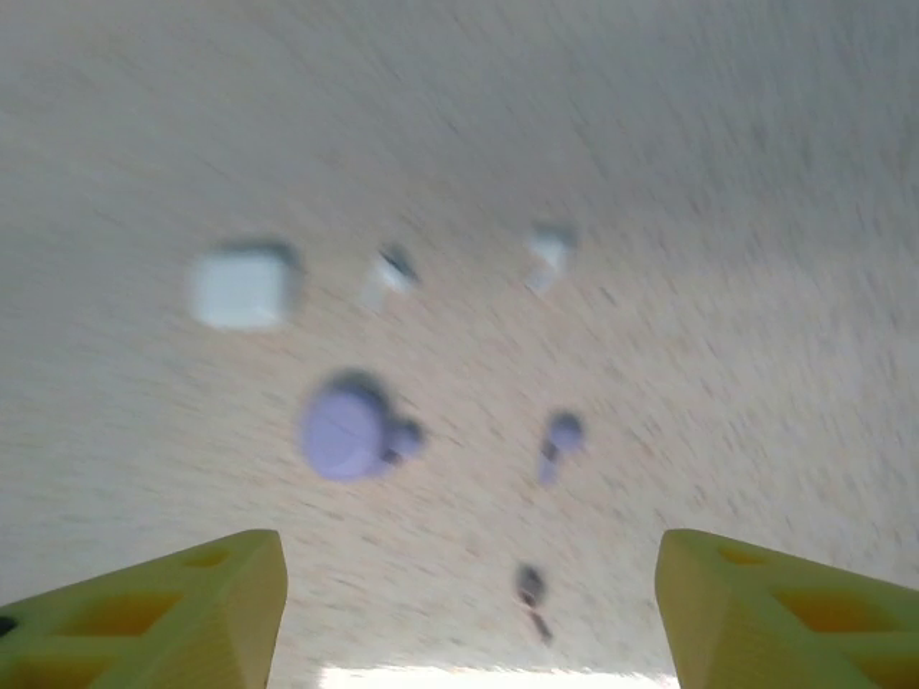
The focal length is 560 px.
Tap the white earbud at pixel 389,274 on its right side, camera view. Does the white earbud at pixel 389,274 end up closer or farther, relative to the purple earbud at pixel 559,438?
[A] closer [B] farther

B

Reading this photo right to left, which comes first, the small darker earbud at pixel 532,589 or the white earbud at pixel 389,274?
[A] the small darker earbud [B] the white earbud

A

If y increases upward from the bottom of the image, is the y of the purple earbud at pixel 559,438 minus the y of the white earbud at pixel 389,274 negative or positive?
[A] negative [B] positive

A

